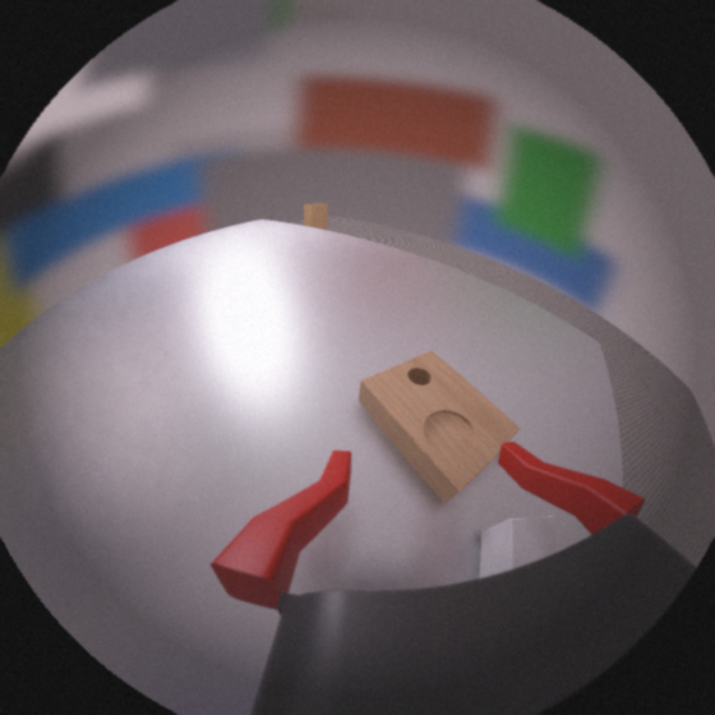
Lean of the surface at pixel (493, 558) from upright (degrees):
0
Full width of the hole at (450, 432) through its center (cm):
4.0
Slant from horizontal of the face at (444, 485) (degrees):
89
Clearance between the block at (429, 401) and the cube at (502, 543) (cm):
3.4
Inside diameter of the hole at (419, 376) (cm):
2.0
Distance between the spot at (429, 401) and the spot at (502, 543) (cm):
11.3
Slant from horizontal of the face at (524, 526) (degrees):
1
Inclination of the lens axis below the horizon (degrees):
41
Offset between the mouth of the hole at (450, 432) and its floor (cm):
0.3
